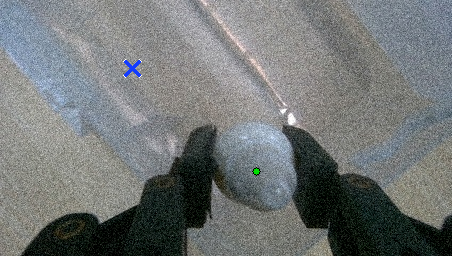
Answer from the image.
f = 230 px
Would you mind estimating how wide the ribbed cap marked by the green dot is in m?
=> About 0.022 meters across.
